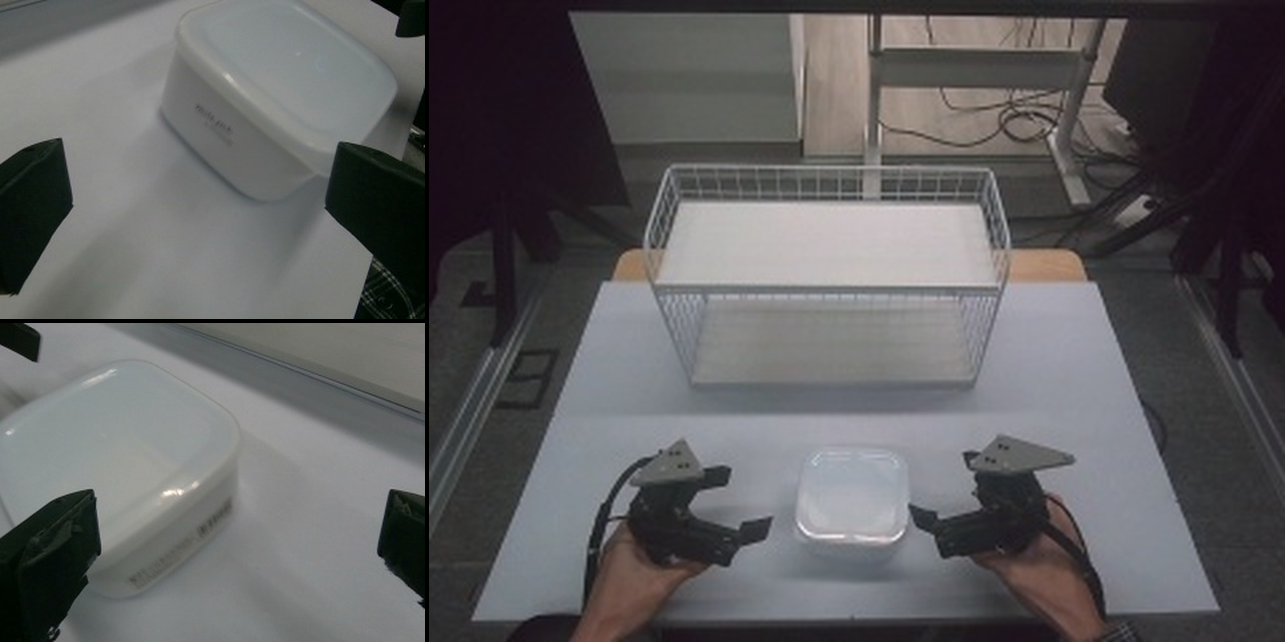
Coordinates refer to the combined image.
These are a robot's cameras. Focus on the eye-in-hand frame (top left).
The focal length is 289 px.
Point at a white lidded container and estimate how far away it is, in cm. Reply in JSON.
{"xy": [269, 100], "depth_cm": 13.3}
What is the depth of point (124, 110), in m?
0.193
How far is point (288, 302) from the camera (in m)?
0.151
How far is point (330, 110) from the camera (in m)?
0.143
